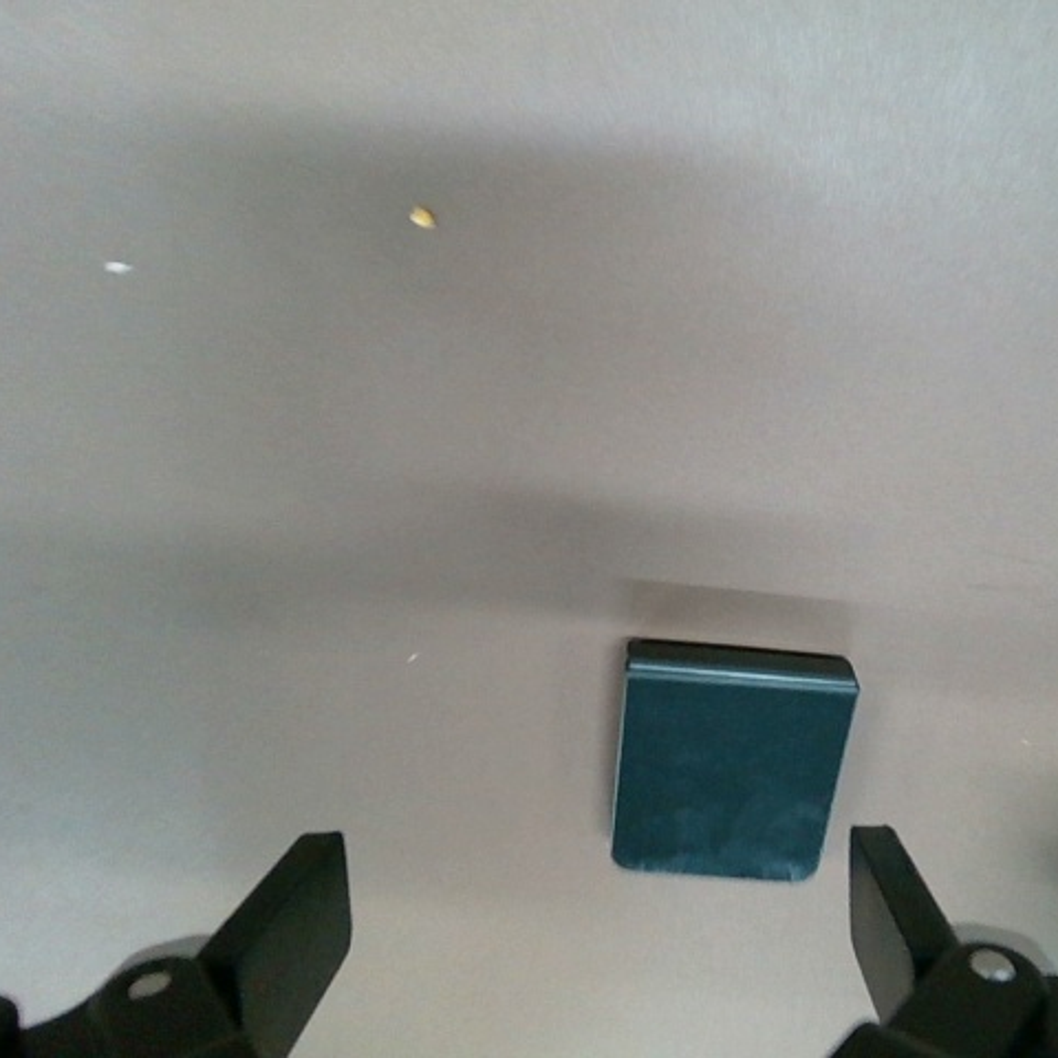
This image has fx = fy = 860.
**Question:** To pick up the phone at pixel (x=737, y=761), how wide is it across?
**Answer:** approximately 2.8 inches

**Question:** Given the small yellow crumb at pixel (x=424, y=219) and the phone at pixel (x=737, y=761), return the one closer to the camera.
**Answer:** the small yellow crumb

